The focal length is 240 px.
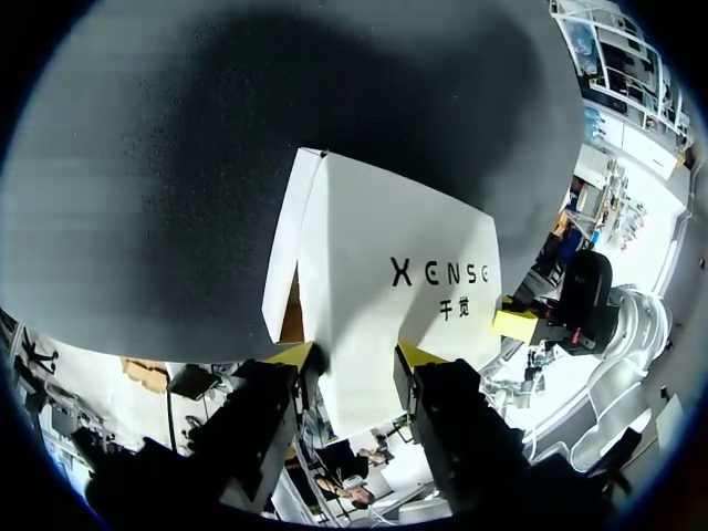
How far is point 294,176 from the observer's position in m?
0.141

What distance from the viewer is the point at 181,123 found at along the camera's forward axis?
3.65 inches

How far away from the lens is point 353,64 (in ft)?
0.386

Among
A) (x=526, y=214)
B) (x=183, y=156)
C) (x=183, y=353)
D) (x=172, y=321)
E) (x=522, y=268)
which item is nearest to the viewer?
(x=183, y=156)

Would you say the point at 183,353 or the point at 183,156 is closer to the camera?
the point at 183,156

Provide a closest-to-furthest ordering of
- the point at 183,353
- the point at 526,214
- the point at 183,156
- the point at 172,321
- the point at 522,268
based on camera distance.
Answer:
the point at 183,156, the point at 172,321, the point at 183,353, the point at 526,214, the point at 522,268

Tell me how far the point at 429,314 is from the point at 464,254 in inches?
2.50

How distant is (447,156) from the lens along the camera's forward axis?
0.196 meters

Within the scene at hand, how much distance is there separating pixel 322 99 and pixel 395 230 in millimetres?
99

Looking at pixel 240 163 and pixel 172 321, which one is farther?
pixel 172 321

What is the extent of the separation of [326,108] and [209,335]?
0.218m

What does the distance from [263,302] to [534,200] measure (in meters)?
0.470

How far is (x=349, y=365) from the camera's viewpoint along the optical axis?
113mm

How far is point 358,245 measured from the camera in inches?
4.74

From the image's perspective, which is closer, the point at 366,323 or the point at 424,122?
the point at 366,323

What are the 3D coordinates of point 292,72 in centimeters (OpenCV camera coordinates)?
(-3.9, -11.7, 10.7)

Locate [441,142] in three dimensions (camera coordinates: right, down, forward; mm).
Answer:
(78, -108, 184)

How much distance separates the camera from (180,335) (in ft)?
0.552

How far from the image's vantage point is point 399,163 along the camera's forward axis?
0.180m

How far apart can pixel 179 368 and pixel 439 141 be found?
3.692 ft

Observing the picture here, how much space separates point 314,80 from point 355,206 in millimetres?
91

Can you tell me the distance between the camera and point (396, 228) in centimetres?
13.6

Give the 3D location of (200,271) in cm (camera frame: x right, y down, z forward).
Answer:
(-11.9, 0.9, 15.0)
